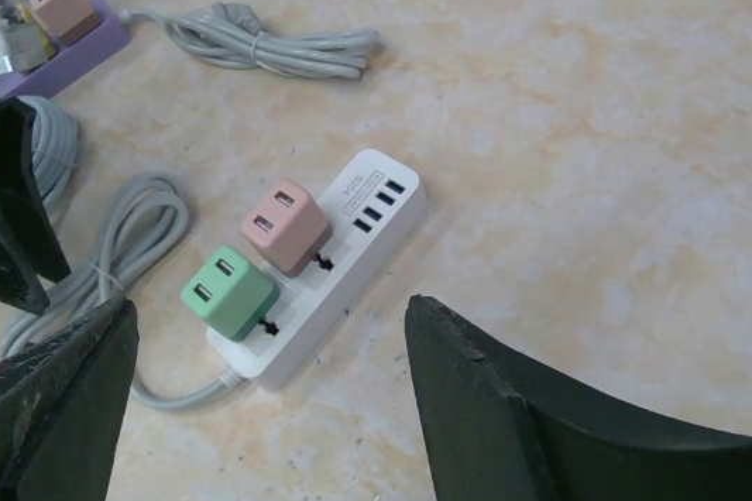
Q: Along the direction of approach, how far does the pink plug at (288, 227) lie ahead of the tips? Measure in centimeters.
A: 13.0
Q: Teleop check — nudging the hand 20 centimeters forward, would it still be short of the green plug at (230, 294)? Answer yes or no.
A: No
Q: sideways offset the green plug at (230, 294) vs gripper
Measure in centimeters. Positive means right.
A: -2.8
Q: How far should the hand move laterally to line up with the pink plug at (288, 227)? Measure in centimeters. Use signs: + is right.
A: 0.3
Q: Give the straight-line distance between the white power strip at (371, 202) and the tool tip. Measure in centimeters.
A: 23.0
